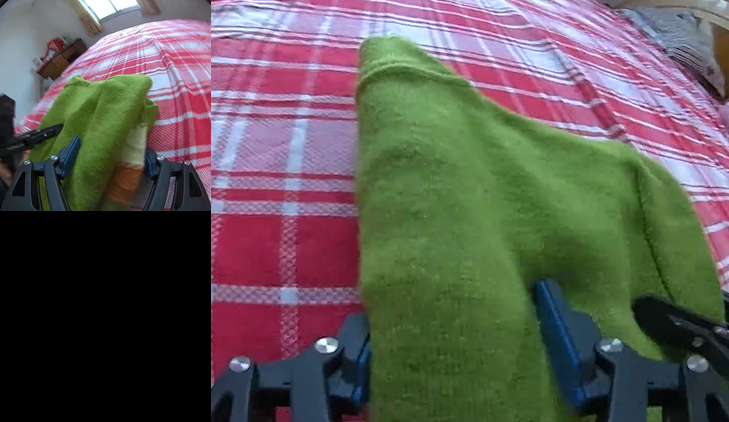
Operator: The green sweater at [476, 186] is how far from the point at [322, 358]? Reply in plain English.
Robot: The distance from the point at [322, 358] to the green sweater at [476, 186] is 7.7 centimeters.
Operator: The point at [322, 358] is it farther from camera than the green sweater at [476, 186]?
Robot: No.
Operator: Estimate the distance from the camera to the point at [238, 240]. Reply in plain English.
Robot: Judging by eye, the point at [238, 240] is 10.4 centimeters from the camera.
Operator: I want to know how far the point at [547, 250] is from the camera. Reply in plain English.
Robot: Relative to the camera, the point at [547, 250] sits at a depth of 12.5 centimeters.
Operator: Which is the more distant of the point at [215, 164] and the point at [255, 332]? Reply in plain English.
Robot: From the camera's viewpoint, the farther of the point at [215, 164] and the point at [255, 332] is the point at [215, 164].
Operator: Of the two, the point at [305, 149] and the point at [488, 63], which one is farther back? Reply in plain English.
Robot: For the point at [305, 149] versus the point at [488, 63], the deeper object is the point at [488, 63].
